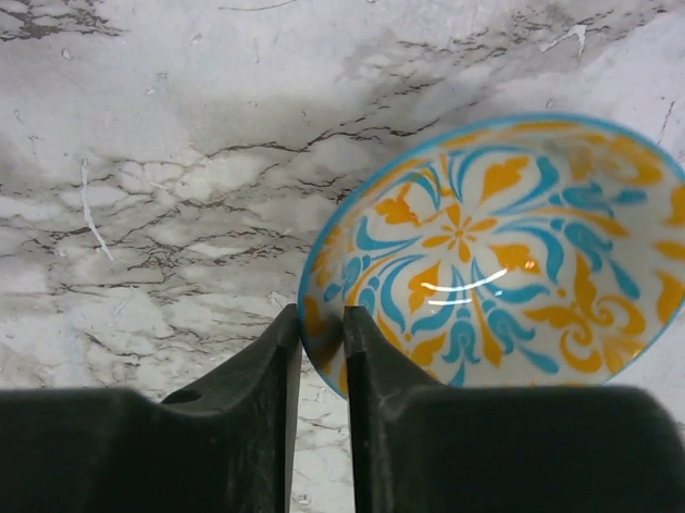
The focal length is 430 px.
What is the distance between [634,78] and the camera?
0.497 ft

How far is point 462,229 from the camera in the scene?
0.503 ft

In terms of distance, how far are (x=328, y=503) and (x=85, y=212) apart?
0.766 feet

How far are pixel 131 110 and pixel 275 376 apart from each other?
108 millimetres

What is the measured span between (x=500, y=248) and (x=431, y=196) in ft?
0.111

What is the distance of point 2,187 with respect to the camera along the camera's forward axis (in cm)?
15.9

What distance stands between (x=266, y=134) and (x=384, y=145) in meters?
0.043

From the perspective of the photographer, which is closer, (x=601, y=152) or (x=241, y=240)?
(x=601, y=152)

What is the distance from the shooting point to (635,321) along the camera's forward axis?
0.151 metres

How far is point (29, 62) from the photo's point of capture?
138mm

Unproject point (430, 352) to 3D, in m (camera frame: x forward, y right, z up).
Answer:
(0.163, 0.033, -0.037)

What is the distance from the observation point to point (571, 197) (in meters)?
0.145

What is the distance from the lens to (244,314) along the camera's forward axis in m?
0.196

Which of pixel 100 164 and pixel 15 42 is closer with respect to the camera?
pixel 15 42

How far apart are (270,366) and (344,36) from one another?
0.108m

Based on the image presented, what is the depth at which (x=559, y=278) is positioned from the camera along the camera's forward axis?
156 mm

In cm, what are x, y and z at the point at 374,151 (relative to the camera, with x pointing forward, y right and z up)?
(16.0, 1.2, 3.9)

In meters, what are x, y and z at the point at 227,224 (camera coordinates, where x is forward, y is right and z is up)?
(0.172, -0.046, 0.013)

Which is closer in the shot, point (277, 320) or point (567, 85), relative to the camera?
point (277, 320)

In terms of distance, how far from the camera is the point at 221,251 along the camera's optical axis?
0.178 meters

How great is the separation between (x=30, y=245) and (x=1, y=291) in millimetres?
30
